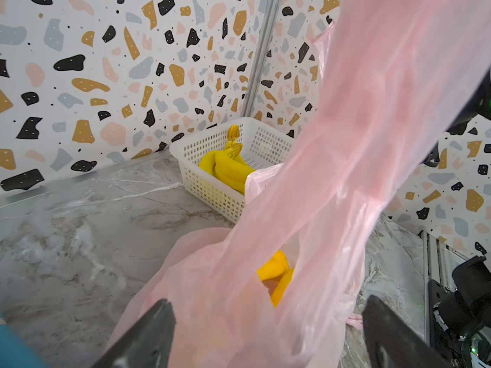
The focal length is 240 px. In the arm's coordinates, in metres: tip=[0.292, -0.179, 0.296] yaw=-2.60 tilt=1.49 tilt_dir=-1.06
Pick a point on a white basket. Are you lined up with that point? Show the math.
White basket: at (217, 193)
Where the gripper would land, going straight down: below the picture
Offset right in the picture ≈ -0.046 m
Offset up in the picture ≈ 0.337 m
Picture right, in the arm's axes = (cos(yaw), sin(yaw)) = (cos(-2.60), sin(-2.60)) = (-0.857, -0.516)
Picture up, in the arm's axes = (-sin(yaw), cos(yaw)) = (0.516, -0.857)
Move = offset right * picture right + offset up * picture up = -0.046 * (-0.857, -0.516) + 0.337 * (0.516, -0.857) = (0.213, -0.265) m
Goal = tip + move = (0.292, -0.179) + (0.213, -0.265) = (0.505, -0.444) m
Distance to move = sqrt(0.213^2 + (-0.265)^2) = 0.340 m
Lined up (within 0.02 m)? 0.340 >= 0.02, so no
